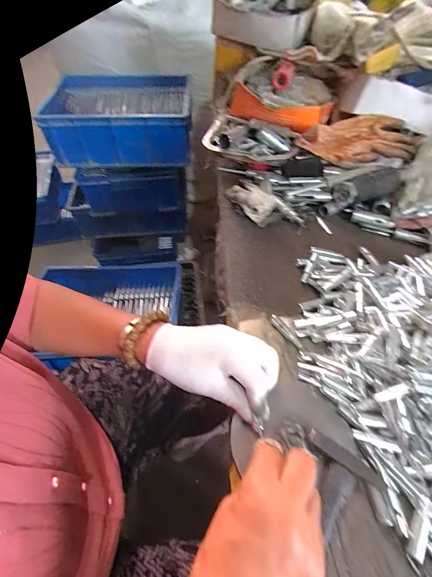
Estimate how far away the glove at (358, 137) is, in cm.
54.8
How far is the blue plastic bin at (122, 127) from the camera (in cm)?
90.1
